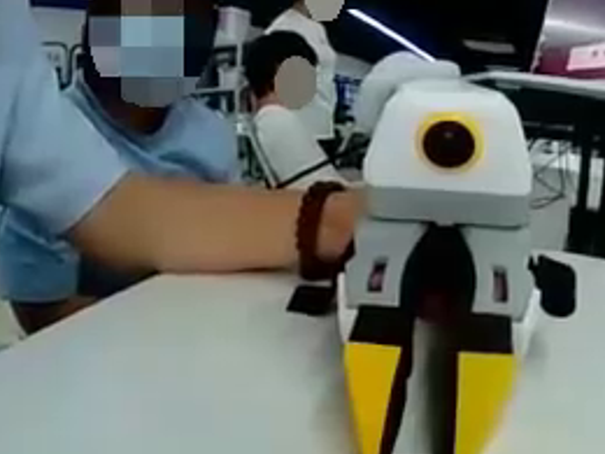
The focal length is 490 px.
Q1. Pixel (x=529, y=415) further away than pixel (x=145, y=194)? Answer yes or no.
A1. No

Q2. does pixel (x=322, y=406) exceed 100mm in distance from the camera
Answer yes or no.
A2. Yes

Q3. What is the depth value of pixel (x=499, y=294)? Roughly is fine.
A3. Somewhere near 174mm.

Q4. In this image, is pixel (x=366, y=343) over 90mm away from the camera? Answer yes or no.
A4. Yes

